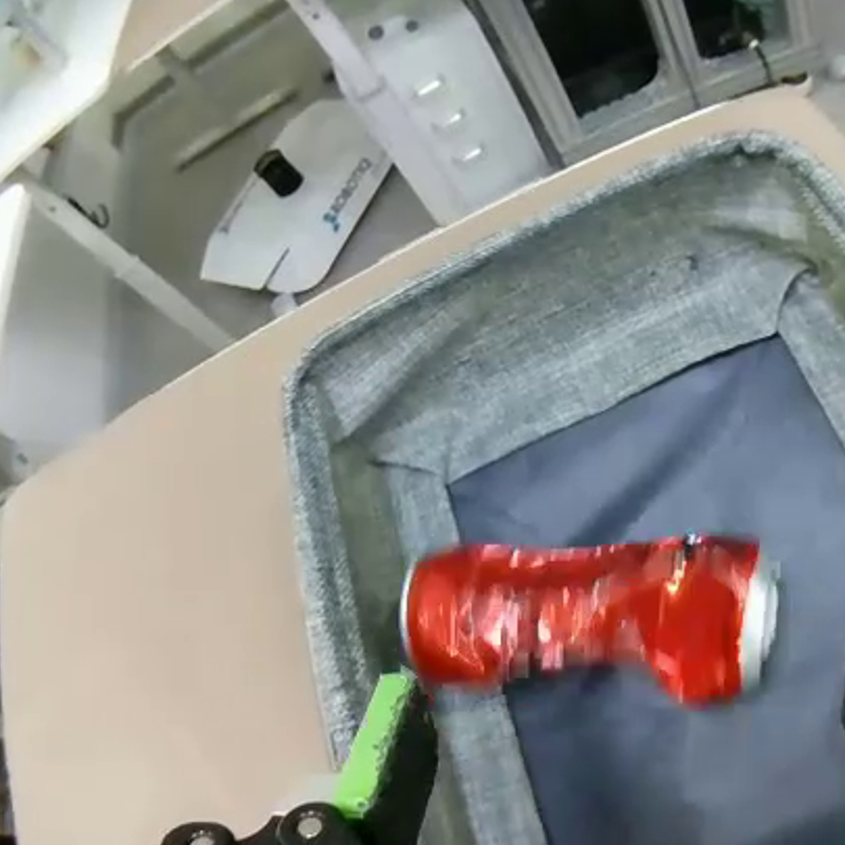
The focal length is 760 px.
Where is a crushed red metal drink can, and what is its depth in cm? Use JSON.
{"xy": [493, 616], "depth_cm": 24.8}
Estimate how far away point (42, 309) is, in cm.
173.7
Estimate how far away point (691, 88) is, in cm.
131.0
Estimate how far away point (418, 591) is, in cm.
25.8
